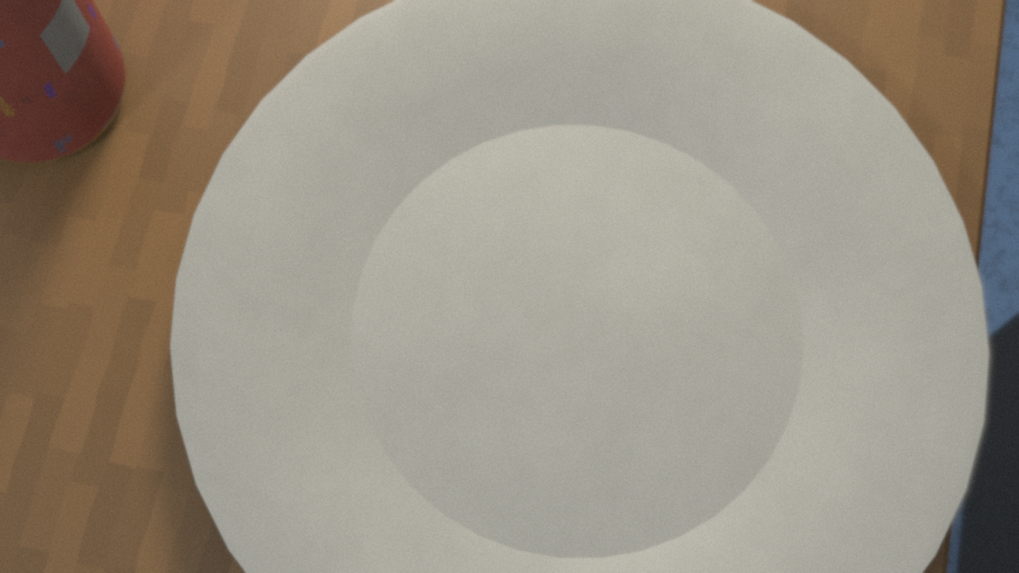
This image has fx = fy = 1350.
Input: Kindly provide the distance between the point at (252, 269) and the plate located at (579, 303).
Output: about 9.4 cm
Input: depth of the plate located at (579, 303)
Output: about 39.0 cm
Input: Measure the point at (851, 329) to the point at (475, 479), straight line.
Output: about 11.5 cm
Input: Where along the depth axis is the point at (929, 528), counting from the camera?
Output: about 35.7 cm
